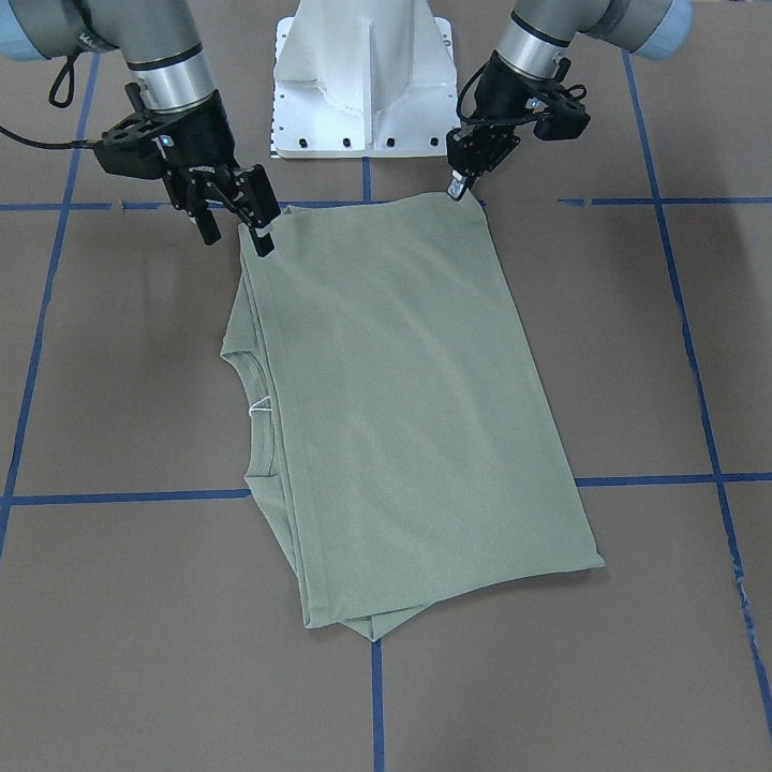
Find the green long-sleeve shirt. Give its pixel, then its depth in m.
(419, 460), 0.846 m
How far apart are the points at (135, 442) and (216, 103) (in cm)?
38.2
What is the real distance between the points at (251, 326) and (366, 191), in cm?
25.6
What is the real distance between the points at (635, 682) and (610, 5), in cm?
71.5
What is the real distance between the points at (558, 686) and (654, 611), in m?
0.132
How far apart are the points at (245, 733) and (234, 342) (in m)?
0.433
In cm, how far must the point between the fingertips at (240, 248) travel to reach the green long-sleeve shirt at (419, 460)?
32.4
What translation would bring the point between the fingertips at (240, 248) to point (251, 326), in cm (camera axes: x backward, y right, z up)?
-3.8, 0.4, -8.8
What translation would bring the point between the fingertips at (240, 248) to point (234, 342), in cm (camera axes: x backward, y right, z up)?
-2.9, -1.5, -10.8
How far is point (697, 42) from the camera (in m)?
1.160
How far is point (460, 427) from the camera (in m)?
0.870
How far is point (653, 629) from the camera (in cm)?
78.2
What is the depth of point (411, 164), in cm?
102.8
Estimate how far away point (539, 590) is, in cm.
79.1
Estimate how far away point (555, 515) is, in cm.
81.8
